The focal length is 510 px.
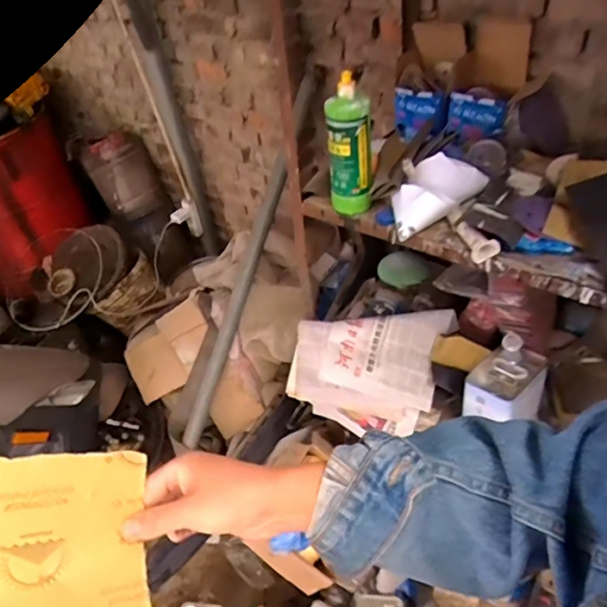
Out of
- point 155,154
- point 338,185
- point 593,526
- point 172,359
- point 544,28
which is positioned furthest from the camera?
point 155,154

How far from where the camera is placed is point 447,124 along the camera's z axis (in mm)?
1216

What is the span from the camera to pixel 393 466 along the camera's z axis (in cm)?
37.5

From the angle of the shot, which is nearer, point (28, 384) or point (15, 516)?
point (15, 516)

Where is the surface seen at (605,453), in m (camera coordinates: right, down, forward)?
(0.202, 0.100, 0.342)

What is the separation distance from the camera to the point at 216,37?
150.9 centimetres

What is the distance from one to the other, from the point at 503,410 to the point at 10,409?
1.090m

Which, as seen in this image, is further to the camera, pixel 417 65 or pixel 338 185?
pixel 417 65

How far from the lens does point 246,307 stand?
1.483m

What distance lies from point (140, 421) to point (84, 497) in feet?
4.508

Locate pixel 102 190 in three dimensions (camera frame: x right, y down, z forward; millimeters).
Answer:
(-859, -480, 2184)

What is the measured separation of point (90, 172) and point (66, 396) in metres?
1.198

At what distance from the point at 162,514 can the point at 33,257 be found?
2.101 m

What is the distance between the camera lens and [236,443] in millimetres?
1486

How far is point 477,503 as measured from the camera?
15.01 inches

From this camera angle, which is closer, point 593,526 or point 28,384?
point 593,526

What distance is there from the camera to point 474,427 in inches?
16.82

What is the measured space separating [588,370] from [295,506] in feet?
3.684

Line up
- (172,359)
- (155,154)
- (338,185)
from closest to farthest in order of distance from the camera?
(338,185) < (172,359) < (155,154)

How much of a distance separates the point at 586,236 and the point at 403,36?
0.711 meters

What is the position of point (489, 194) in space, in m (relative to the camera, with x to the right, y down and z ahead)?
(0.358, -0.210, 0.987)

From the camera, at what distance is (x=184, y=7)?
5.112 ft

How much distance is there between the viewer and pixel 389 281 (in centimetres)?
135.3
